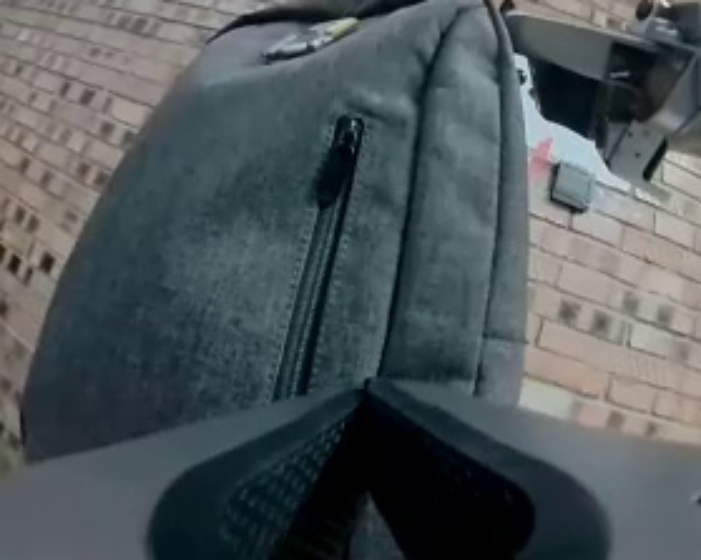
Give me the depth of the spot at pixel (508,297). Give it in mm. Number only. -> 164
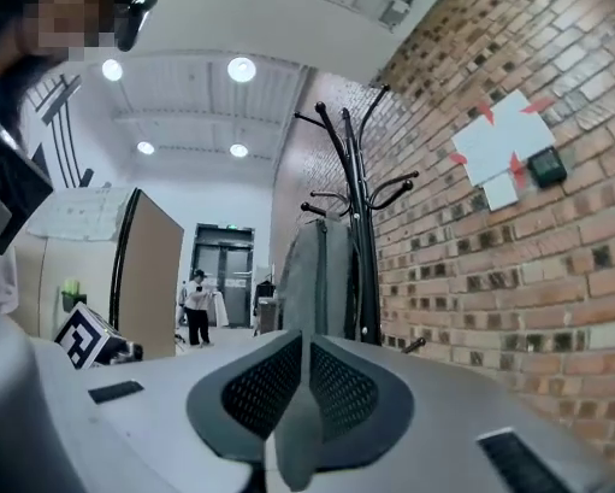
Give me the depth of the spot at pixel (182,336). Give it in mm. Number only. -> 3058
